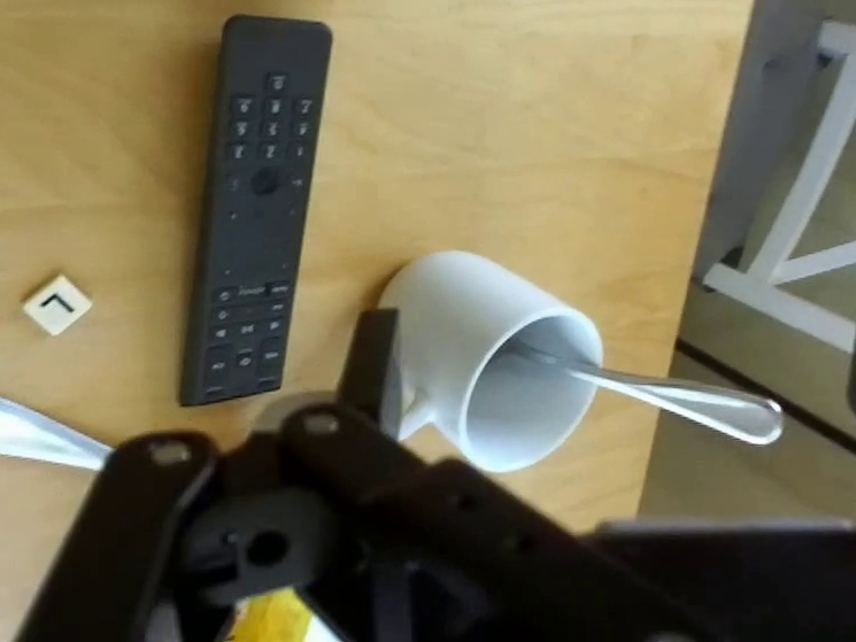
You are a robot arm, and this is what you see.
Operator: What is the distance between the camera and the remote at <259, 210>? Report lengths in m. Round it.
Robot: 0.36 meters
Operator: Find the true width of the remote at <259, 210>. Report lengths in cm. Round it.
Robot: 4 centimeters
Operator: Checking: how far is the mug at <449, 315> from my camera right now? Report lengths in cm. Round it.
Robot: 39 centimeters
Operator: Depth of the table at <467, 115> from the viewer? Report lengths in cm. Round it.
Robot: 43 centimeters
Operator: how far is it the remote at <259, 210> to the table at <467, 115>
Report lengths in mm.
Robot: 125 millimeters
